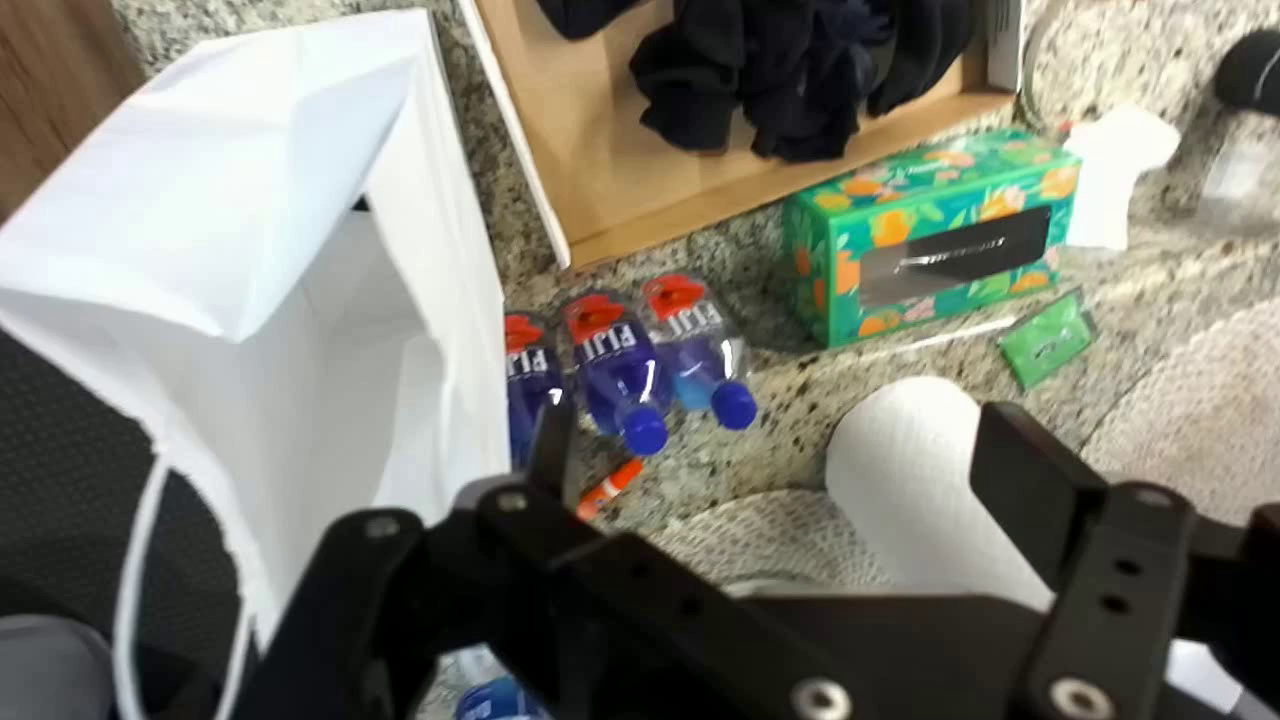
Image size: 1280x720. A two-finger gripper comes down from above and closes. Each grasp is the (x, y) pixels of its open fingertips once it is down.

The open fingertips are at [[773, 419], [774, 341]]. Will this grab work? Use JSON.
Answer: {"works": false, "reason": "misses"}

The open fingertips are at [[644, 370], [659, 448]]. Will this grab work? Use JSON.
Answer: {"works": true}

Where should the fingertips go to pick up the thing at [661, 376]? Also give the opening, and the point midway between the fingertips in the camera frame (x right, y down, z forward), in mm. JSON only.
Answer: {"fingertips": [[592, 436], [679, 422]], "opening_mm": 65, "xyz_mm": [-6, 50, 533]}

